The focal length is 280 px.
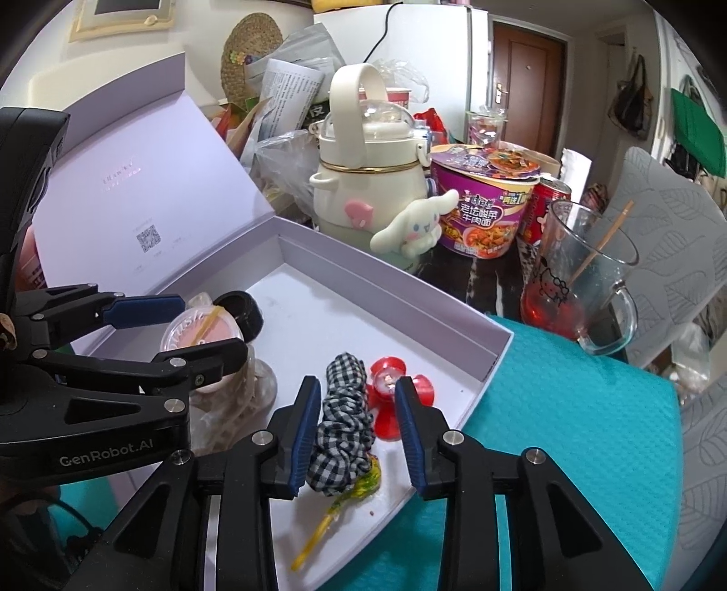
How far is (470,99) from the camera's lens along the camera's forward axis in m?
0.560

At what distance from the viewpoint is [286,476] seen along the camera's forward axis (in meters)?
0.065

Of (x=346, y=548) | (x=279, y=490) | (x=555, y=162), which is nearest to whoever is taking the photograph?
(x=279, y=490)

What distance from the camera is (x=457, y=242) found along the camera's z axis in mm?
290

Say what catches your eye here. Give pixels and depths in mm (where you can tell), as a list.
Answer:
- teal mat (568, 432): 139 mm
- noodle cup (486, 205): 239 mm
- glass mug (586, 282)
- black-and-white checked scrunchie (341, 423)
- red flower clip (391, 382)

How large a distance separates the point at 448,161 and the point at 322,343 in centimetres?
21.3

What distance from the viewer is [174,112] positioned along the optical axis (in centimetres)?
19.7

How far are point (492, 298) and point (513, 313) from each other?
0.086 feet

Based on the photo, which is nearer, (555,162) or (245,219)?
(245,219)

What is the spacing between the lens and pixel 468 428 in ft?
0.516

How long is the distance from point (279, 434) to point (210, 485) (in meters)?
0.029

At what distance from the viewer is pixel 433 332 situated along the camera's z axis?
0.180 metres

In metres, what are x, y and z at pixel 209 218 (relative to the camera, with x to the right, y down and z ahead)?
(-0.127, -0.078, 0.207)

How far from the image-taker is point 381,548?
0.113 meters

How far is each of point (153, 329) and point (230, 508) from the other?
0.653ft

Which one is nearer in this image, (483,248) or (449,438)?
(449,438)

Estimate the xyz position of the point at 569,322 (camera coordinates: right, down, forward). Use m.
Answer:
(0.171, 0.010, 0.179)

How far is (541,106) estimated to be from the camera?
82.06 inches
